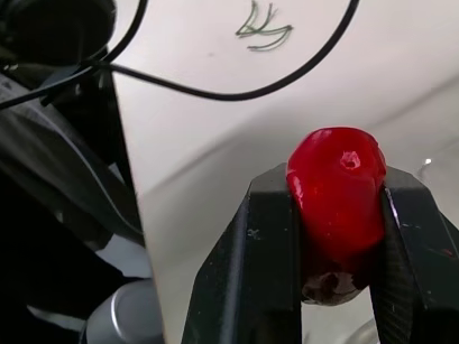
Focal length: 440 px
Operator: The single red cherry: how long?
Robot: 3.2 cm.
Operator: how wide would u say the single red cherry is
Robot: 1.3 cm.
